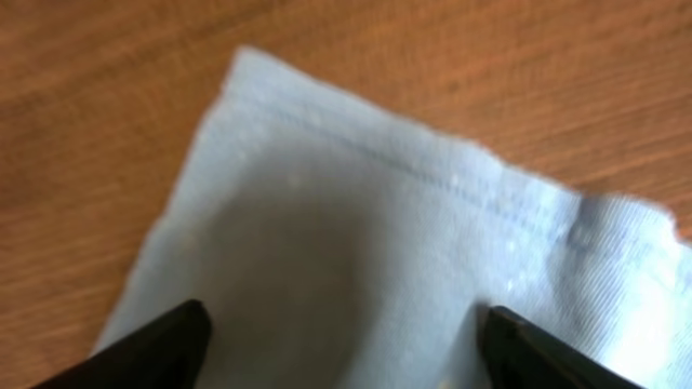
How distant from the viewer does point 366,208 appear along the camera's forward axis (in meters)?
0.109

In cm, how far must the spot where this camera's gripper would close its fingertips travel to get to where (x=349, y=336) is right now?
1.1

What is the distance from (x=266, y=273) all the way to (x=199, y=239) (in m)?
0.024

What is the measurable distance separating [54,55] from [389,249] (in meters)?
0.133

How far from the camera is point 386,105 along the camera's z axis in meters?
0.114

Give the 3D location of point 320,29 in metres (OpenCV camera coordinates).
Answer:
(-0.009, -0.056, 0.118)

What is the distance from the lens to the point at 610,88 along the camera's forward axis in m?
0.111

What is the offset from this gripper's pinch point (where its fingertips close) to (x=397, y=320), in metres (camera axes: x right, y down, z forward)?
(0.016, 0.003, 0.008)

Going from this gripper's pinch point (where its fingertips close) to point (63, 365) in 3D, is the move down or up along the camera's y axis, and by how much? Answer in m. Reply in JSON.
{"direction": "down", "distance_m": 0.018}

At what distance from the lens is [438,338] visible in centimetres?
10.2

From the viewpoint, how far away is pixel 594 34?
0.114 meters

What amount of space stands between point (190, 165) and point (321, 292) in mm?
58

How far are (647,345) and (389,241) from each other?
0.256 ft

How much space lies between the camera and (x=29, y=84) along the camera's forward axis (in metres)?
0.120

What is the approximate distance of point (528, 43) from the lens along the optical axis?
4.52 inches

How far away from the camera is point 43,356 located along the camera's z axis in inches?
4.16

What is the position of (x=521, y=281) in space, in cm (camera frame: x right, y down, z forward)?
(5.2, 2.5, 10.3)

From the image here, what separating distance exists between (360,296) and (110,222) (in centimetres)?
8.3

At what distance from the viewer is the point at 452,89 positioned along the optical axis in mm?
113

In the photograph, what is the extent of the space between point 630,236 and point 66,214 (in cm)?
17.6

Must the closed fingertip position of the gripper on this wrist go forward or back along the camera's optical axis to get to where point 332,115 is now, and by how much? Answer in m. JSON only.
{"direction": "forward", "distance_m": 0.018}

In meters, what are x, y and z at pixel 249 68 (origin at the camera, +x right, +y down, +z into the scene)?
(-0.033, -0.043, 0.117)
